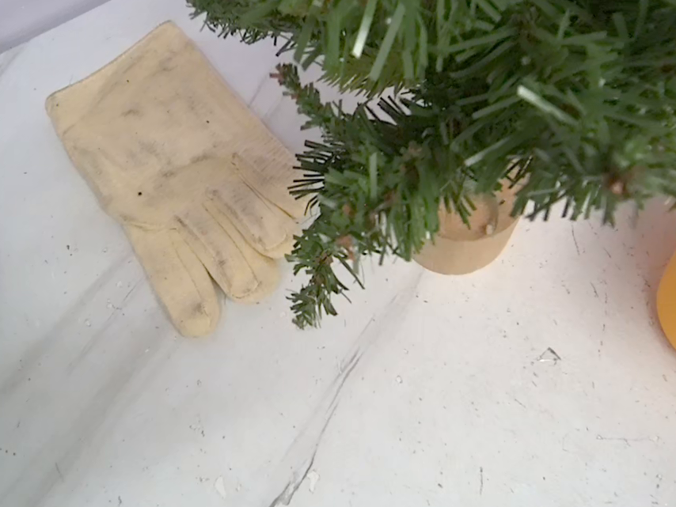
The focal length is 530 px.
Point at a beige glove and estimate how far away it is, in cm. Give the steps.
Pixel: (184, 165)
Edge pixels: (119, 219), (265, 128)
Size in the image = √((265 − 119)² + (219 − 128)²) = 172 px
Physical size ≈ 12.8 cm
Depth = focal length × physical size / size in the image = 530 × 12.8 / 172 = 39.4 cm
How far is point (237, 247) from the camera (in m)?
0.374
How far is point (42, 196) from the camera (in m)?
0.430
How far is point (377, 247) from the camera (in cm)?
13.2
